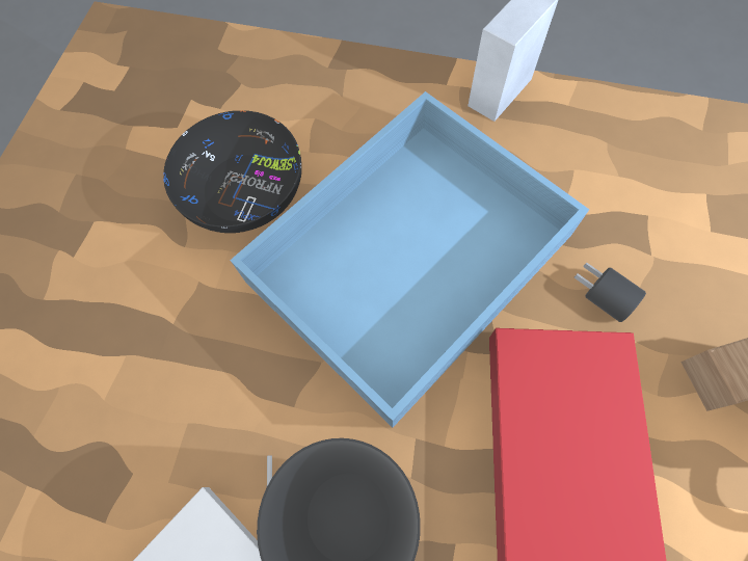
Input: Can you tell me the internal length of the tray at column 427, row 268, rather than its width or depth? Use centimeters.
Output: about 20.9 cm
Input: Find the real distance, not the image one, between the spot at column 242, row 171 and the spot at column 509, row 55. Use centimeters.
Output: about 24.8 cm
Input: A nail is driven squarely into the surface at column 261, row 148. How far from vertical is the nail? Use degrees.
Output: about 35°
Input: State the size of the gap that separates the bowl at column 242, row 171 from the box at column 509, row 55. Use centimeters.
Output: about 16.7 cm
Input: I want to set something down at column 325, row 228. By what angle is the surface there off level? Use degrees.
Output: about 0°
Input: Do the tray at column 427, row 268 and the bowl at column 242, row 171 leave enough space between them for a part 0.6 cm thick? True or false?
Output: true
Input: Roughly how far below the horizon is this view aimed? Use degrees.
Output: about 68°
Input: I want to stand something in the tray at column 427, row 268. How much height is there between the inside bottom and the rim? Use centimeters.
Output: about 3.9 cm
